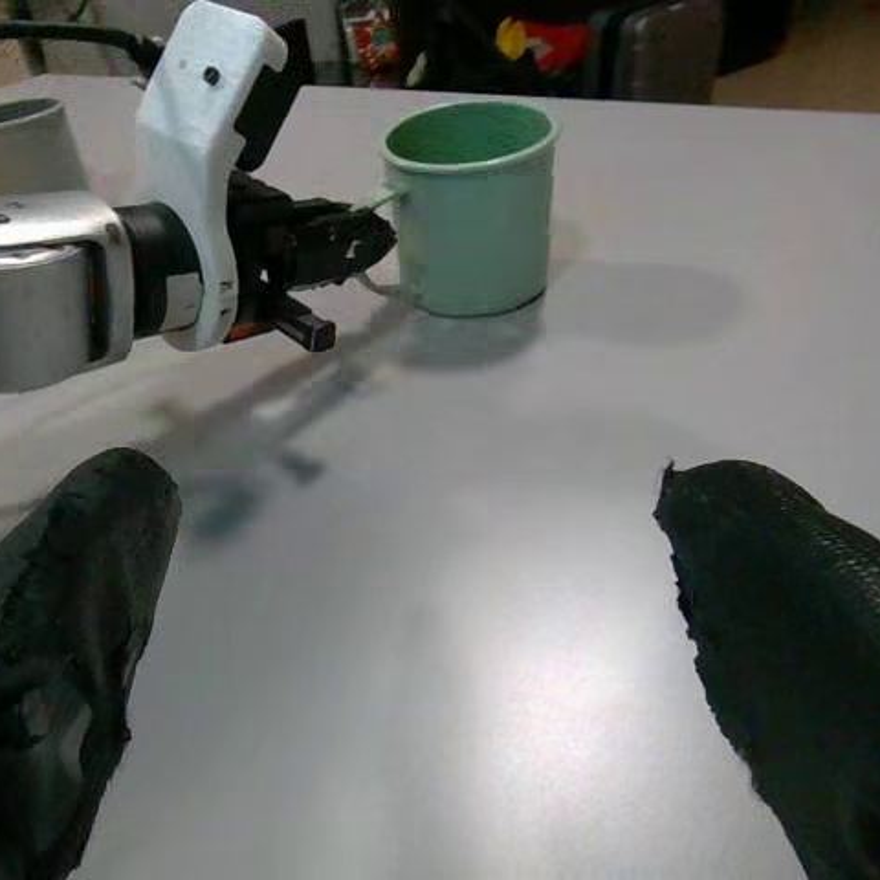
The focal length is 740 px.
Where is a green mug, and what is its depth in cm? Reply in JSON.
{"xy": [470, 165], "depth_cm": 31.6}
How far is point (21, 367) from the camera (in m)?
0.234
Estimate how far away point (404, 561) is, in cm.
24.9
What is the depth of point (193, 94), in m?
0.237
